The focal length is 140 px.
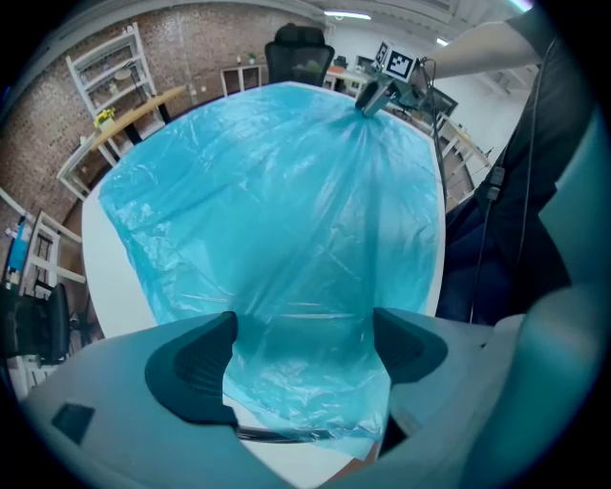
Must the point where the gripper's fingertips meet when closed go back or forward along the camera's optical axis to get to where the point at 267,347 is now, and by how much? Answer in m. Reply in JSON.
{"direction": "back", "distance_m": 0.020}

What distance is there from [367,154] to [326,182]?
115 millimetres

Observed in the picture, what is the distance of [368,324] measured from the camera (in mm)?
115

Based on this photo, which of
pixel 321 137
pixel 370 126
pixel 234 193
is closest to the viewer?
pixel 234 193

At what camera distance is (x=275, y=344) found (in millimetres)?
91

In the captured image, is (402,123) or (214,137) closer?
(214,137)

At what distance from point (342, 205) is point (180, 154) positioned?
25.3 centimetres

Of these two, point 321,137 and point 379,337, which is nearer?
point 379,337

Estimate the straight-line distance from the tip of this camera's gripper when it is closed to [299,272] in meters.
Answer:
0.030

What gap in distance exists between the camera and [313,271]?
0.116 meters

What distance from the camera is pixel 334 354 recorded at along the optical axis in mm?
91

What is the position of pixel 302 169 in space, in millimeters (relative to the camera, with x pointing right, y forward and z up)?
(0, 164, 87)

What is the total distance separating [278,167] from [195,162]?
119 millimetres

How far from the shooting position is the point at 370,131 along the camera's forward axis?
0.803ft

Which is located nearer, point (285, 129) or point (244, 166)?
point (244, 166)

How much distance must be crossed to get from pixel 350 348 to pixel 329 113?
1.343 feet

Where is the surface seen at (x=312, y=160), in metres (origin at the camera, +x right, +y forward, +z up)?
(0.014, 0.174, 0.105)

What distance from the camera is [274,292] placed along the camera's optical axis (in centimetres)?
10.6

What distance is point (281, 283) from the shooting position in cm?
10.9

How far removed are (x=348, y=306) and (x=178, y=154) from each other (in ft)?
1.005

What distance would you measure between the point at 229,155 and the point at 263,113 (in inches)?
6.63

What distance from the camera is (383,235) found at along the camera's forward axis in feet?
0.458

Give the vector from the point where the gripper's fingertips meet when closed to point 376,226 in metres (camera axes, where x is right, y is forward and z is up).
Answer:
(0.072, 0.033, 0.069)

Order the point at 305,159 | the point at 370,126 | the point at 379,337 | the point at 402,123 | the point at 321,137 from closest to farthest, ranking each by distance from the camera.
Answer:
the point at 379,337 < the point at 305,159 < the point at 321,137 < the point at 370,126 < the point at 402,123

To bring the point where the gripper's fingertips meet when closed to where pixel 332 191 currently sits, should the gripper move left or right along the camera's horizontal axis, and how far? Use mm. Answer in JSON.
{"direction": "right", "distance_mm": 27}

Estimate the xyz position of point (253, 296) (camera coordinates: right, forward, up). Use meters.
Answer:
(-0.037, 0.103, -0.042)

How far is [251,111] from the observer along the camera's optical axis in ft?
0.790
